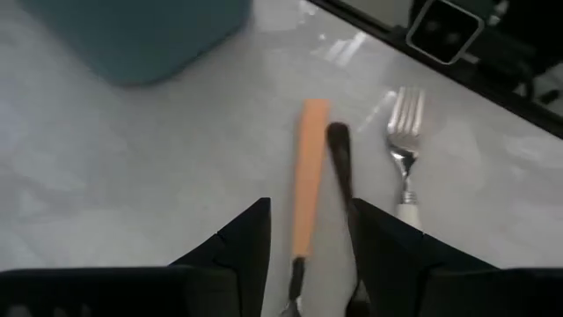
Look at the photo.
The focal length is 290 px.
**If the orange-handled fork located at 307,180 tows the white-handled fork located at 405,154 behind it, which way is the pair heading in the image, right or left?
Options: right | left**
left

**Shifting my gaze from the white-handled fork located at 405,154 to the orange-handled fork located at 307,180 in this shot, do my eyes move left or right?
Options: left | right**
left

